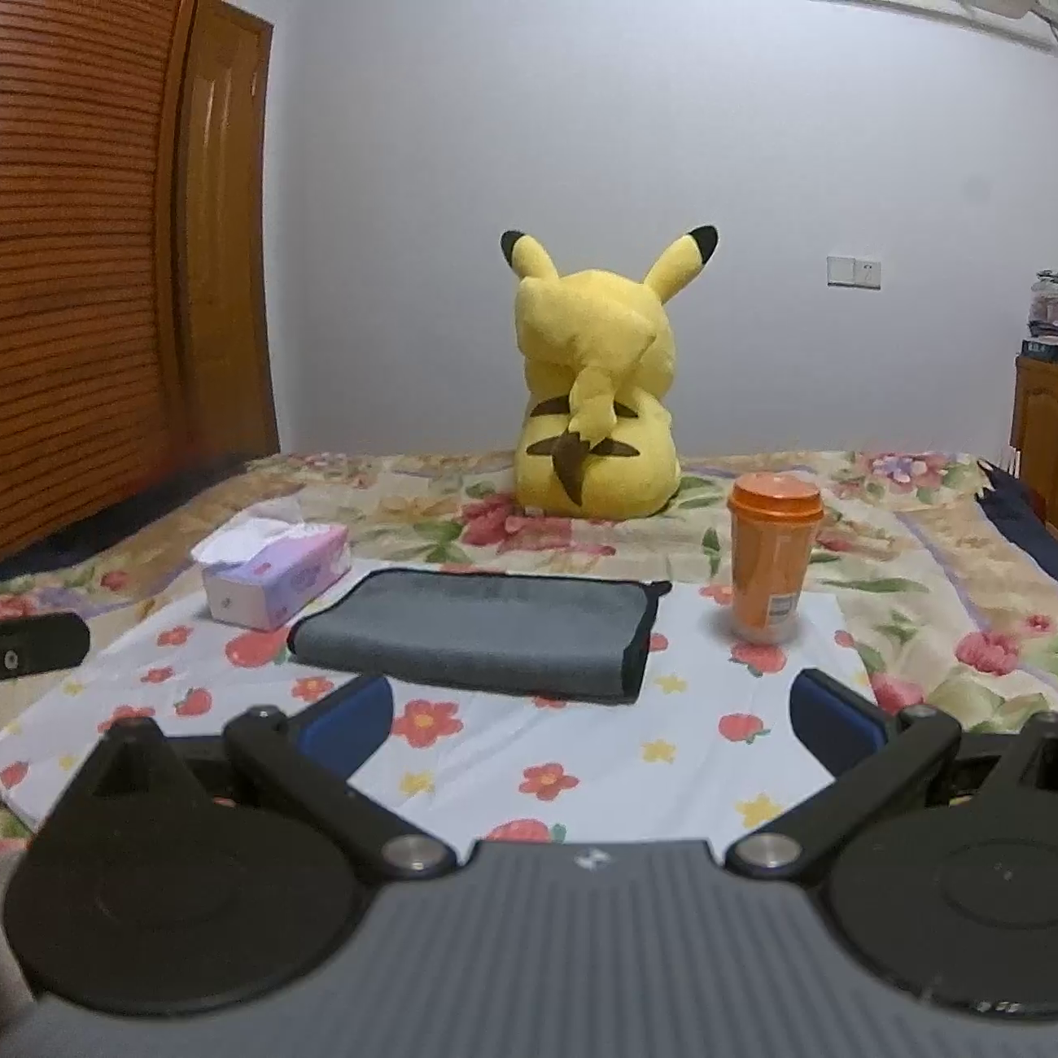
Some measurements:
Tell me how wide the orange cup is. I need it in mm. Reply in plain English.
roughly 64 mm

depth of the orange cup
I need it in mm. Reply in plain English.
Somewhere near 456 mm.

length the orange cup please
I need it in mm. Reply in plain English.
around 143 mm

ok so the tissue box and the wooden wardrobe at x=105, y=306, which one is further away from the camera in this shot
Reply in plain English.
The farther one is the wooden wardrobe.

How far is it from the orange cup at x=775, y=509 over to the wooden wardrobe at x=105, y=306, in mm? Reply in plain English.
Close to 1065 mm.

